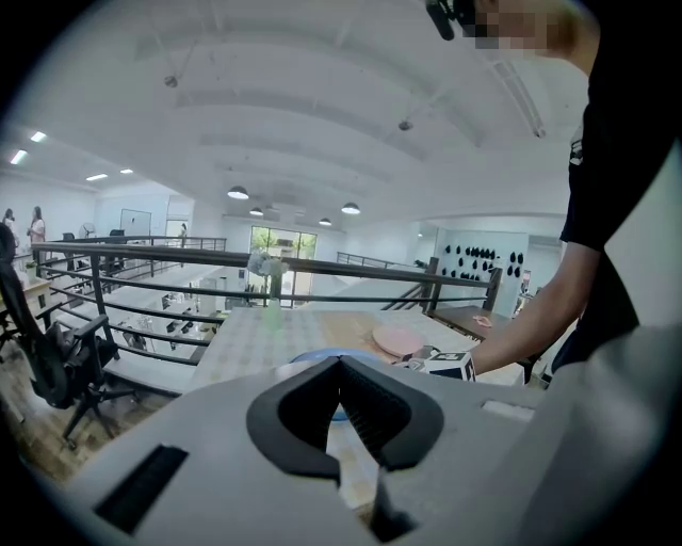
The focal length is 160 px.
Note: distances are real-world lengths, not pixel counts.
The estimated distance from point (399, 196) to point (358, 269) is 12 feet.
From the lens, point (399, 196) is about 13 feet away.
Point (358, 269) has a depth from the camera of 3 feet.
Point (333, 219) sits 19 feet from the camera.
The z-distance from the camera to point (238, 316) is 2 feet.
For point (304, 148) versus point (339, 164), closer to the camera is point (304, 148).
